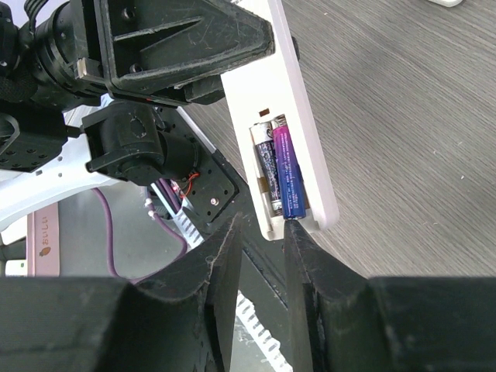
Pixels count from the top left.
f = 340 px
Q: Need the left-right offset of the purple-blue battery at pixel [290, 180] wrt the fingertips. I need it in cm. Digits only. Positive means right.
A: 1.3
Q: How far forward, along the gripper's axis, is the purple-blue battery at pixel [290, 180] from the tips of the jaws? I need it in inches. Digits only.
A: 0.7
